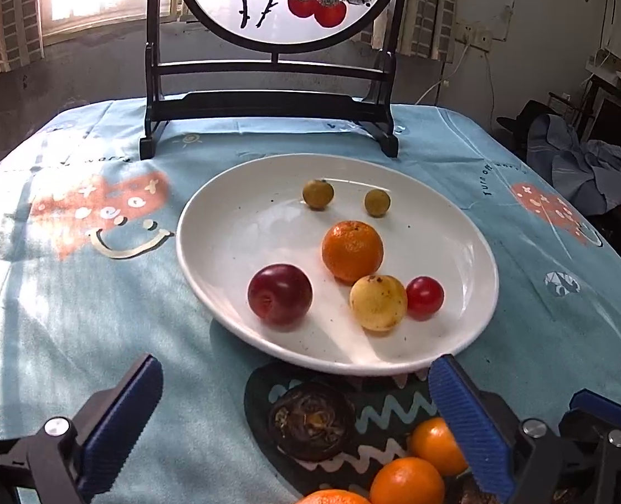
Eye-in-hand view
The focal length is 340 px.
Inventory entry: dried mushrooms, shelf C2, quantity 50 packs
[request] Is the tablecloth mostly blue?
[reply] Yes, the tablecloth is mostly light blue.
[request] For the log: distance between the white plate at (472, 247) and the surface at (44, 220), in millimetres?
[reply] 407mm
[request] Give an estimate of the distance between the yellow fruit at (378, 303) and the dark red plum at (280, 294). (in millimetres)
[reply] 60mm
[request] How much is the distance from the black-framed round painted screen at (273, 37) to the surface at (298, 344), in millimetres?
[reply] 408mm
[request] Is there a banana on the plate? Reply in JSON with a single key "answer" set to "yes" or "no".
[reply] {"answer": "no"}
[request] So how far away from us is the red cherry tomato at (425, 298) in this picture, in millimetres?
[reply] 226mm
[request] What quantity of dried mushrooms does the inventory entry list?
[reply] The entry lists 50 packs of dried mushrooms.
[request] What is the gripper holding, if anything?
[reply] Nothing between its jaws
